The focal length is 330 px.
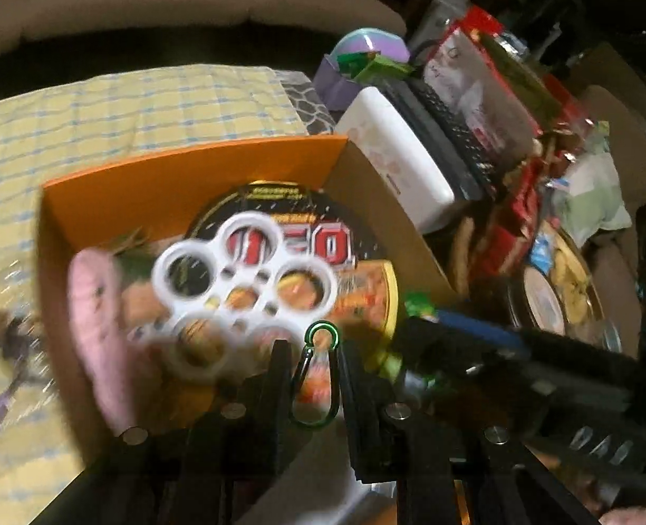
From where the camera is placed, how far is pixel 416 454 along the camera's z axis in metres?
0.063

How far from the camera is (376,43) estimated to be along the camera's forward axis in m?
0.367

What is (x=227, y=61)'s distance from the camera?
0.785 meters

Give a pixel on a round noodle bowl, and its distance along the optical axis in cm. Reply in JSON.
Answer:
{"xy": [353, 256], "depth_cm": 25.3}

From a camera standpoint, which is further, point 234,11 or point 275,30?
point 275,30

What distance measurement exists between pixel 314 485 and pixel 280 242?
147 mm

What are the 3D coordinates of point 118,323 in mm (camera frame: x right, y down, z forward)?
(-116, 34, 156)

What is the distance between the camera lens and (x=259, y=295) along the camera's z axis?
0.192 m

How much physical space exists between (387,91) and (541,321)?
0.284 metres

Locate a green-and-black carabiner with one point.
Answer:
(316, 372)

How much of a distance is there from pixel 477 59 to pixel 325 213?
0.281 m

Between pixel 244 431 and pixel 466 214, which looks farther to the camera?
pixel 466 214

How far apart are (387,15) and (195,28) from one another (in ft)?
2.272

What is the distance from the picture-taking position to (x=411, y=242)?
24.7 cm

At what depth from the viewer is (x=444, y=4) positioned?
14.83 inches

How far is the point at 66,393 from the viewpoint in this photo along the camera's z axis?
0.110m

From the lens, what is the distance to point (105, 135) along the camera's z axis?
265mm

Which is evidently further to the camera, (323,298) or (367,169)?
(367,169)

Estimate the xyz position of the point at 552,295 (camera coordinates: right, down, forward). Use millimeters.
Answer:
(240, 33, 276)

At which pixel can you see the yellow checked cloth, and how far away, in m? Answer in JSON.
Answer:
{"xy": [57, 135], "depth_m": 0.240}

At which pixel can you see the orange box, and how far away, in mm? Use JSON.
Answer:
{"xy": [194, 166], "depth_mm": 200}
